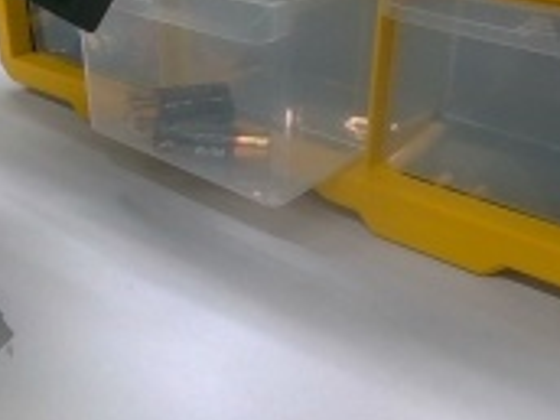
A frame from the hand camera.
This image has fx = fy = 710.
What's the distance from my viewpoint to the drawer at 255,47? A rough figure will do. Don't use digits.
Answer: Twenty-four centimetres
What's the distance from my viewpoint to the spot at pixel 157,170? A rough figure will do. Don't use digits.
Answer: Thirty-four centimetres
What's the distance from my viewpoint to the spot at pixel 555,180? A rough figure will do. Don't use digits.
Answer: Twenty-six centimetres
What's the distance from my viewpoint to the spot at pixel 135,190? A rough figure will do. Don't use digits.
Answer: Thirty-three centimetres
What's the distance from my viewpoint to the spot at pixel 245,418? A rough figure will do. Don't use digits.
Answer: Twenty-one centimetres
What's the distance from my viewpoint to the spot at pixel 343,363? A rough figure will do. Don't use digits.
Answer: Twenty-three centimetres
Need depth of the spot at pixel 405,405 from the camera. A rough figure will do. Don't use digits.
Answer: Twenty-two centimetres
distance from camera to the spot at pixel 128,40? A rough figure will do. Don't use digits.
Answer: Twenty-seven centimetres
